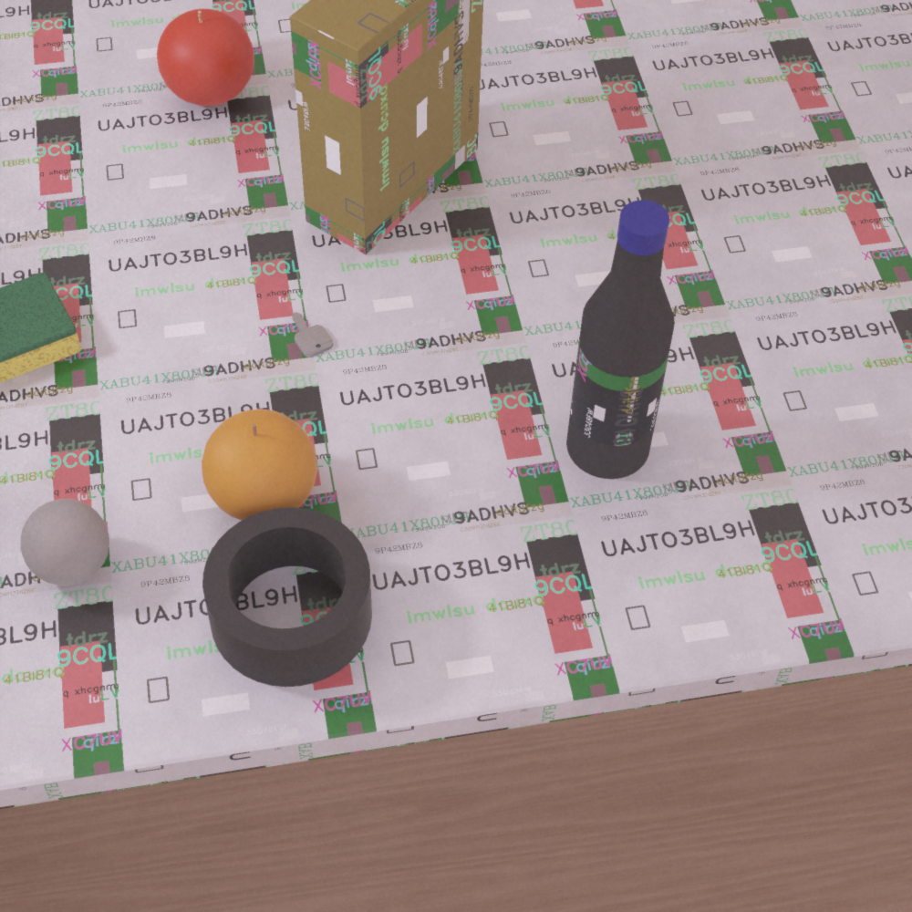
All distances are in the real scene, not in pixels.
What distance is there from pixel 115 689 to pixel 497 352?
378 millimetres

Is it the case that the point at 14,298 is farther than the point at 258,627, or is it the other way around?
the point at 14,298

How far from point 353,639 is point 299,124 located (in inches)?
15.81

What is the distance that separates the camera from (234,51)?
1.313 meters

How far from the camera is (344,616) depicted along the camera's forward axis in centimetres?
101.8

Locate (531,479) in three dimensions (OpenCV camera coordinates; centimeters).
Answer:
(5.3, 1.6, 114.1)

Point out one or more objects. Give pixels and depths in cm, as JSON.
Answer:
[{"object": "box", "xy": [382, 107], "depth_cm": 116.7}, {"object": "bottle", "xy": [623, 351], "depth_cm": 103.0}]

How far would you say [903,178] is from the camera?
132.6cm

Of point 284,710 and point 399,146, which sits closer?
point 284,710

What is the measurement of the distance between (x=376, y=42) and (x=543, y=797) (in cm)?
106.7

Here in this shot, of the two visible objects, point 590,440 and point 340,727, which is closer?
point 340,727

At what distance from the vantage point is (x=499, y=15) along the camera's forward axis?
1437 millimetres

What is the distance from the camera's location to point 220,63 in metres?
1.308

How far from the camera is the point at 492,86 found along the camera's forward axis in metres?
1.382

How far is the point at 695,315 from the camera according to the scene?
4.050ft

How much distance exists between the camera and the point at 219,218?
128.4cm

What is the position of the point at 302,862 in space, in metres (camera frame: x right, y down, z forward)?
(-0.177, 0.467, 1.860)

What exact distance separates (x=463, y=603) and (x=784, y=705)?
1.015 meters
